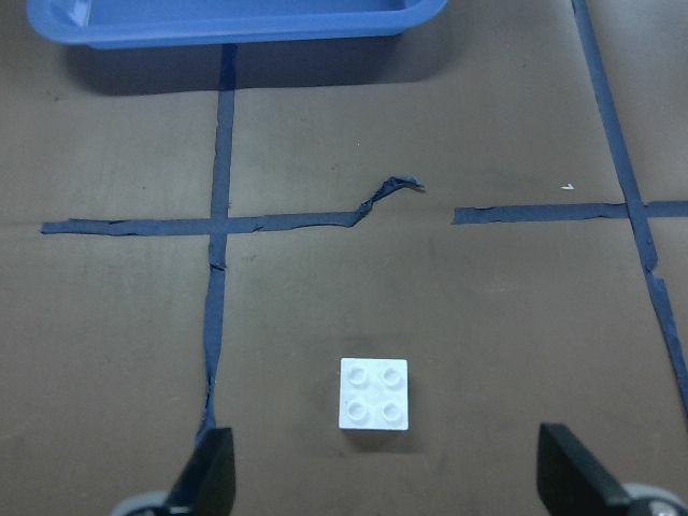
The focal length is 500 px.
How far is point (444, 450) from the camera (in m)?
0.243
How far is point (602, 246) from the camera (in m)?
0.280
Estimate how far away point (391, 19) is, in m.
0.298
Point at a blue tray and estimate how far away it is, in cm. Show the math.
Pixel: (213, 27)
Opposite edges: (32, 24), (418, 24)
Size in pixels = 418 - 32 = 386 px
True size: about 23.3 cm
Distance from the camera = focal length * true size / size in pixels = 500 * 23.3 / 386 = 30.2 cm
